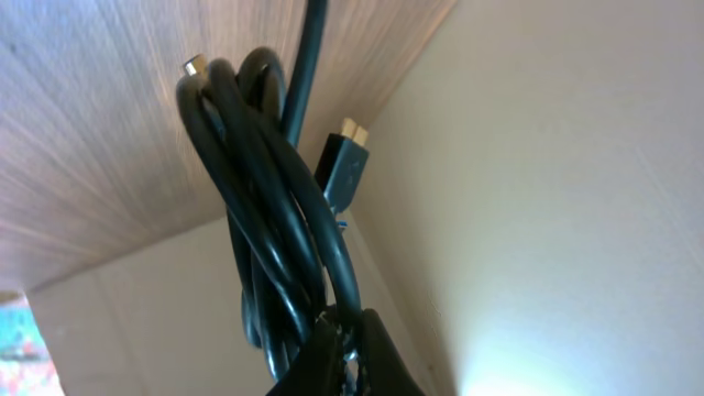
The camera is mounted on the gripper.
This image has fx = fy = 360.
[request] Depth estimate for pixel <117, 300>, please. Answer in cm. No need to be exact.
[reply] approx. 81 cm
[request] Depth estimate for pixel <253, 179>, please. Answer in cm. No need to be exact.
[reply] approx. 9 cm
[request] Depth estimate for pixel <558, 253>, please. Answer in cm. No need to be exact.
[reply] approx. 49 cm
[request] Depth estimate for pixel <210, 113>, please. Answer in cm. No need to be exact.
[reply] approx. 9 cm
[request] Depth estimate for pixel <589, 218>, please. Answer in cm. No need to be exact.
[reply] approx. 43 cm
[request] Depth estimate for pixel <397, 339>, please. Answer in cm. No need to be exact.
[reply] approx. 102 cm
